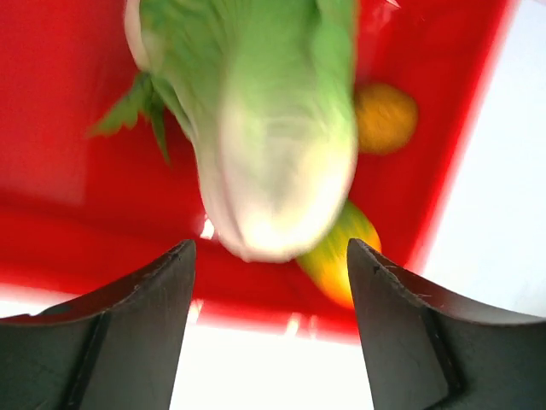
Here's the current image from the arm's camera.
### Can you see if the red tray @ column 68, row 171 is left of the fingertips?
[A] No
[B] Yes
[B] Yes

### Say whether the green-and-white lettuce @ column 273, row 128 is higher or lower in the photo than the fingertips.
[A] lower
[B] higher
[B] higher

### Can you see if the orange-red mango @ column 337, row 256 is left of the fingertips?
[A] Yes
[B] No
[B] No

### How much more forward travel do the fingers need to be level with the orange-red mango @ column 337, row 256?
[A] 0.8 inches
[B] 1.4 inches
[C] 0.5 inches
[B] 1.4 inches

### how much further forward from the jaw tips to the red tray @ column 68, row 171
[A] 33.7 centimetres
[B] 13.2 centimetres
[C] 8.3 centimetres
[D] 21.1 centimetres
[C] 8.3 centimetres

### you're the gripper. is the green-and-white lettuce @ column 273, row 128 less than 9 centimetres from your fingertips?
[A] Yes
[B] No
[A] Yes

